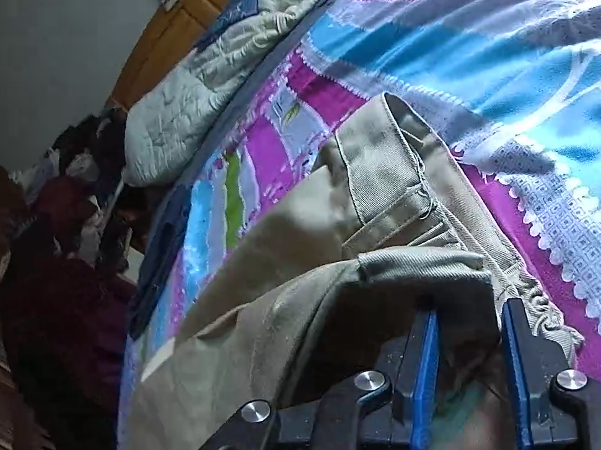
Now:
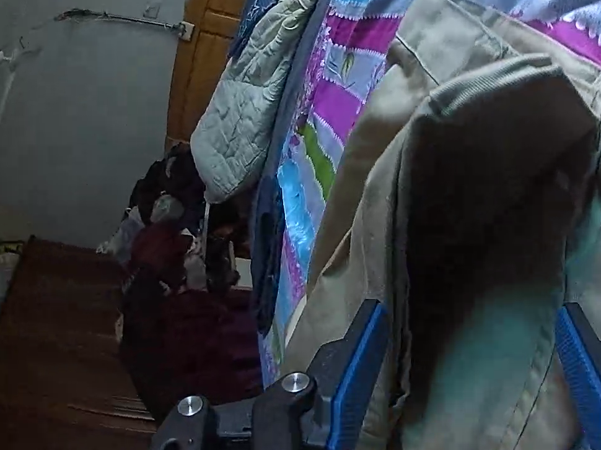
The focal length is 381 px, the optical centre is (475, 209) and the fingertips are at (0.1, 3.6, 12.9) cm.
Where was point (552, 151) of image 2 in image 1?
[451, 342]
